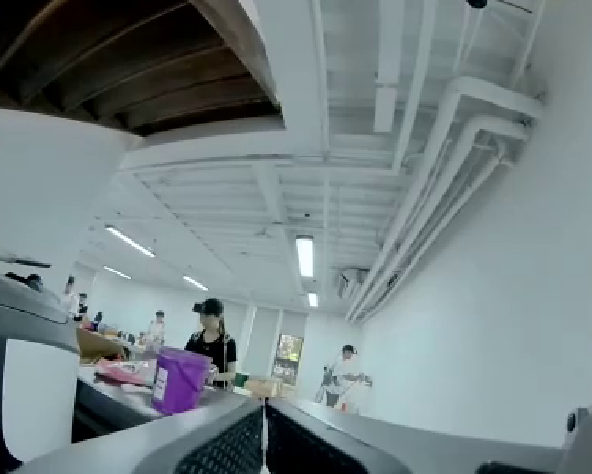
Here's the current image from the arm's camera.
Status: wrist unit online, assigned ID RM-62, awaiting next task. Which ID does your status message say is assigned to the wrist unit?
The assigned ID is RM-62.
Distance between the spot at column 93, row 241 and the spot at column 358, row 205 please
(Unit: m)
approximately 4.8m
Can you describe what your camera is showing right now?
A white-walled workspace with exposed ceiling pipes, where a person in a black cap and dark top stands by a table with a purple bucket while other people work in the background.
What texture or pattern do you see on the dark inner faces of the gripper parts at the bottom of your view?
A fine mesh-like grid
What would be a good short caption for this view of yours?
People working in a bright white workshop
Depth of the purple tub at column 177, row 380 from the viewer, in m?
approximately 0.5m
